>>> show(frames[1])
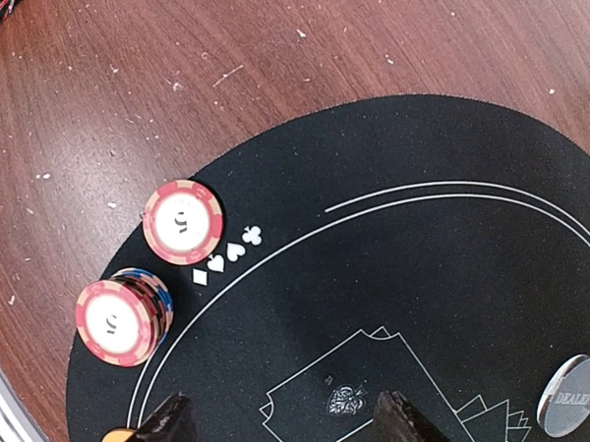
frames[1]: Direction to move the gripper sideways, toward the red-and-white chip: left.
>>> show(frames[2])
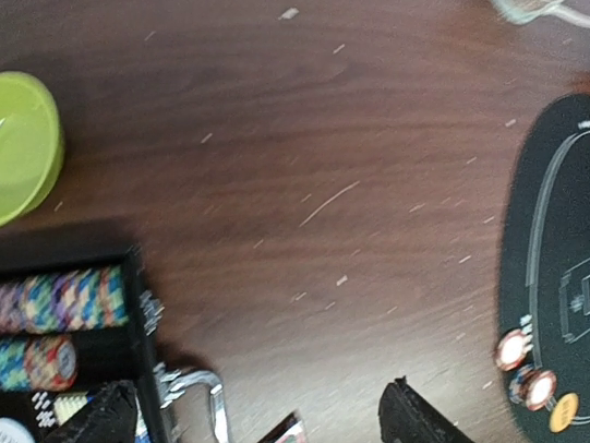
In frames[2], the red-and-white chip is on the right.
